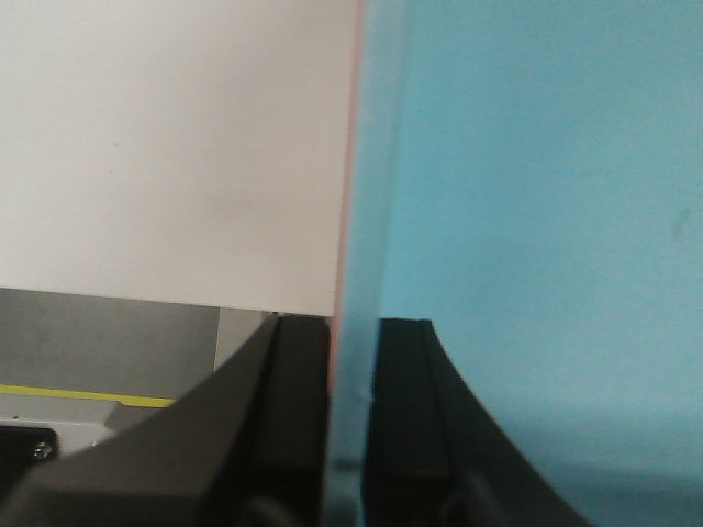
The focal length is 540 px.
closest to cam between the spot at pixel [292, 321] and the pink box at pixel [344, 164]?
spot at pixel [292, 321]

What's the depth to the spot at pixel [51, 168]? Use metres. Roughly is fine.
0.25

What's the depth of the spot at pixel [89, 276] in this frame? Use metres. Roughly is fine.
0.27

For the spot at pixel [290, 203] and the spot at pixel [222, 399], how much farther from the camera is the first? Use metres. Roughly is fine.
0.18

